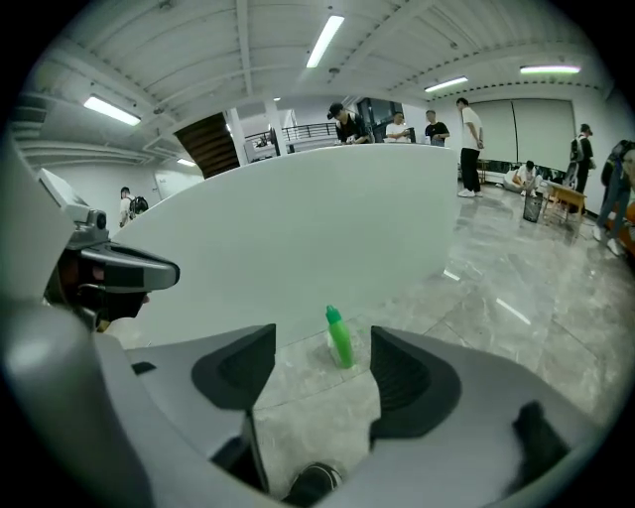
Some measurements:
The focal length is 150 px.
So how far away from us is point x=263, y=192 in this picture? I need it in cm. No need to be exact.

30 cm

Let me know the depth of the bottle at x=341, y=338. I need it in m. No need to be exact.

0.32 m

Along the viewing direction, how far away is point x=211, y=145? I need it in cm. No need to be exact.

313 cm

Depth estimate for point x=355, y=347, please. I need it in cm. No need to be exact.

46 cm

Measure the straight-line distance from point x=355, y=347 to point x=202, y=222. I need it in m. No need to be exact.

0.58 m

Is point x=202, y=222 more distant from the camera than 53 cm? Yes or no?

no

